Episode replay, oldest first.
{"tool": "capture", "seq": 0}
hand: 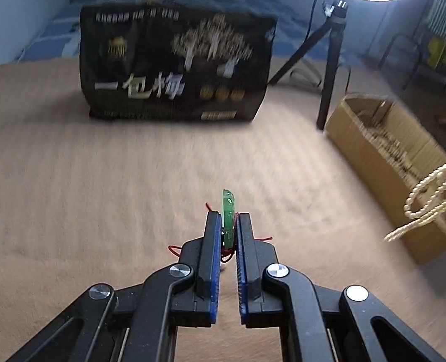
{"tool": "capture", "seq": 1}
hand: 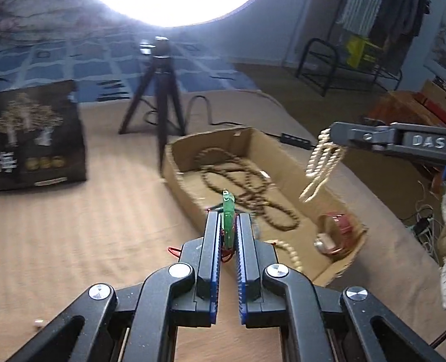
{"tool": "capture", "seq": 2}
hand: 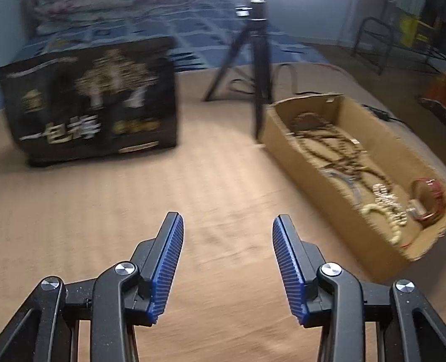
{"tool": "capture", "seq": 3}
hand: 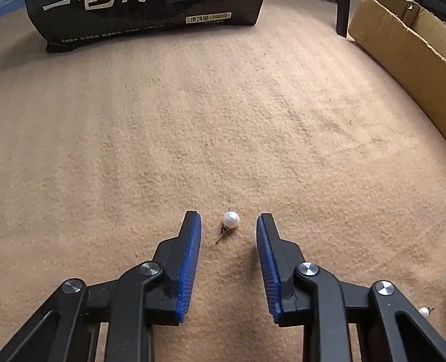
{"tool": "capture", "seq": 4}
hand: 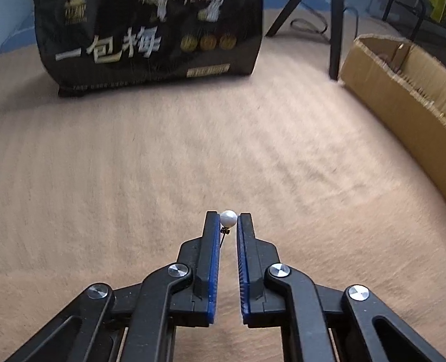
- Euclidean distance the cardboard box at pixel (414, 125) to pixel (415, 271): 14 centimetres
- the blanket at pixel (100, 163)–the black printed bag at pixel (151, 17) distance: 14 centimetres
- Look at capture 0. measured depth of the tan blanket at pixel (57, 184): 23 centimetres
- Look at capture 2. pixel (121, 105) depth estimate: 28 centimetres
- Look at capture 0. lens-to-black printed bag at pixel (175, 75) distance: 29 centimetres
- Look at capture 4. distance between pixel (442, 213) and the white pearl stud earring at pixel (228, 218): 22 centimetres
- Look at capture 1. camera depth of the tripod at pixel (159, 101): 34 centimetres
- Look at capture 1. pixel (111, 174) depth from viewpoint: 36 centimetres
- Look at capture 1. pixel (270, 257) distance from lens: 9 centimetres
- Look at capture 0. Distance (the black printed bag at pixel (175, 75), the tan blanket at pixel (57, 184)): 19 centimetres
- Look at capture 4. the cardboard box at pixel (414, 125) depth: 20 centimetres
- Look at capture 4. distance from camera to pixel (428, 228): 18 centimetres
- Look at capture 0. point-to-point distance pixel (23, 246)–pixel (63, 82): 28 centimetres
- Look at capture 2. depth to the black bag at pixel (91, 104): 27 centimetres
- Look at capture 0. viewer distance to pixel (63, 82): 34 centimetres
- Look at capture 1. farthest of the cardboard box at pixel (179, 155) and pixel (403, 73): Pixel (403, 73)
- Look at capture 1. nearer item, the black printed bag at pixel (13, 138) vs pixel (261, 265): Pixel (261, 265)
